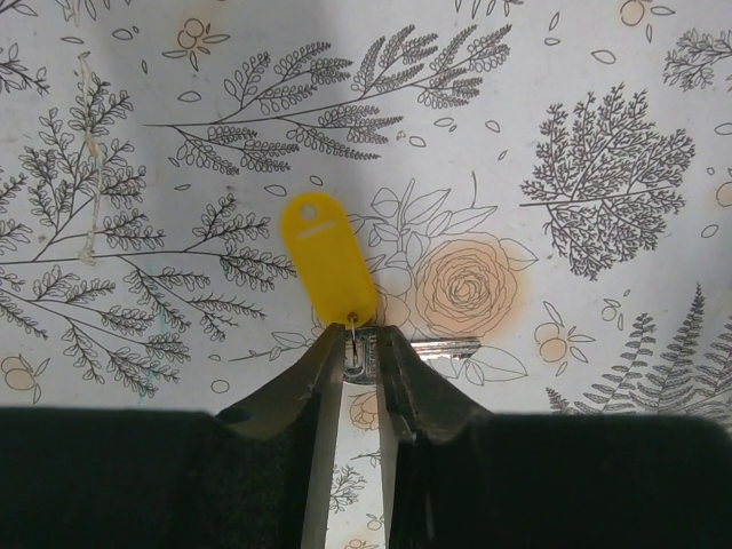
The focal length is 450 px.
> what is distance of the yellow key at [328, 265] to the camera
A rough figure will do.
about 15cm
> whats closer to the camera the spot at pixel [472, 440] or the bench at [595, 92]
the spot at pixel [472, 440]
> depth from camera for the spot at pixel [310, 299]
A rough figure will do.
about 15cm
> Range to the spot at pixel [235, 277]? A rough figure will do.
about 15cm
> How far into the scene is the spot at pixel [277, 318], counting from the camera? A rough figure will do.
about 16cm
